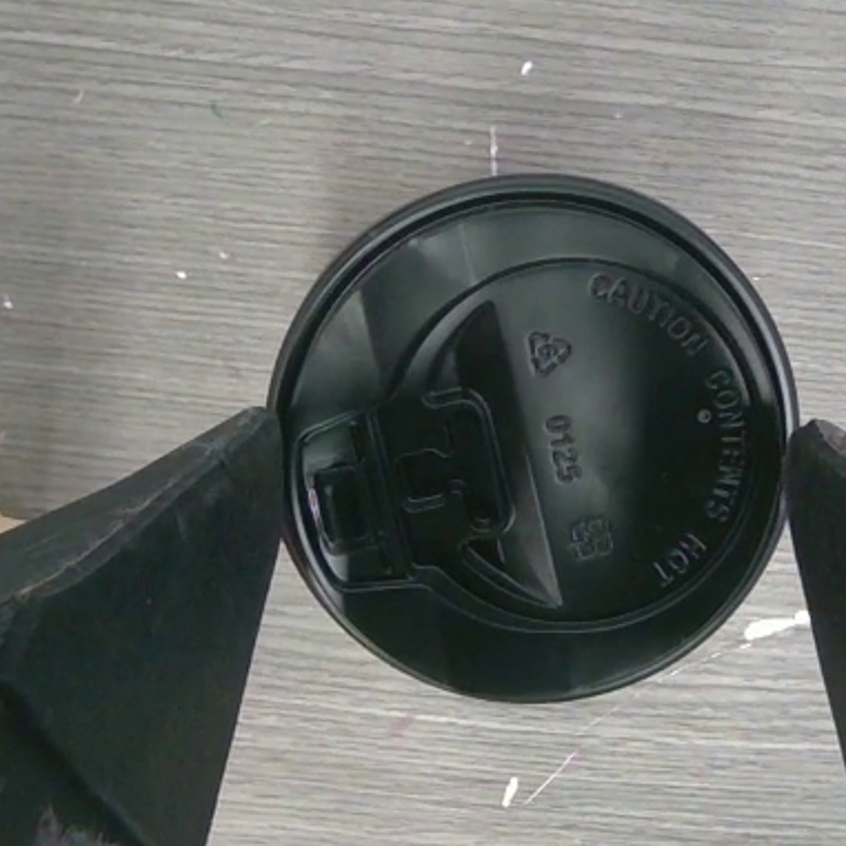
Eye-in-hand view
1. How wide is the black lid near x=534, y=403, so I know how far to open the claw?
7.8 centimetres
